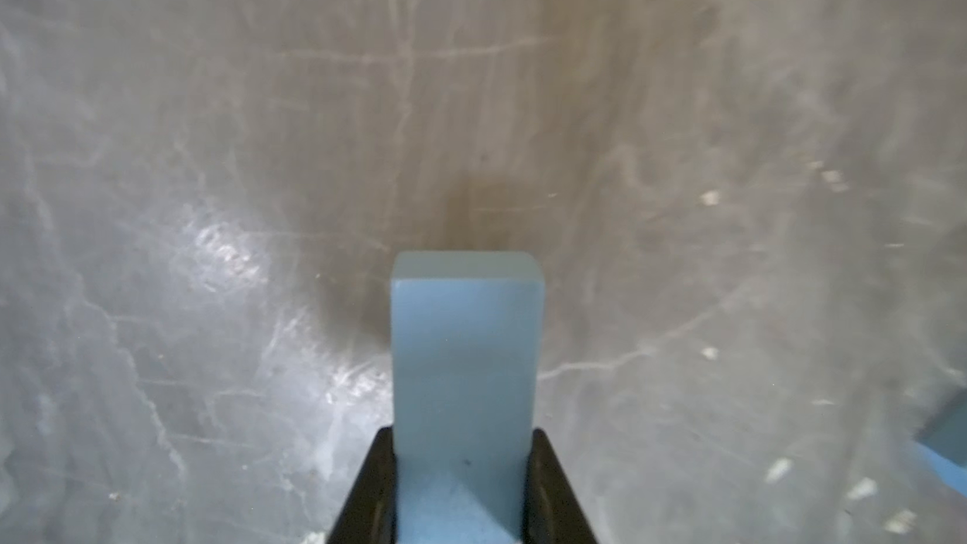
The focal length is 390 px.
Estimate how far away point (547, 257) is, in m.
0.119
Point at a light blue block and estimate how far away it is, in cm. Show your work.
Pixel: (467, 300)
Edges: (393, 399), (533, 399)
Span in pixels = 533 − 393 = 140 px
Real span ≈ 2.7 cm
Distance from the camera = focal length × real span / span in pixels = 390 × 2.7 / 140 = 7.5 cm
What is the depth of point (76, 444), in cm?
11.1
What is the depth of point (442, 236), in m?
0.113
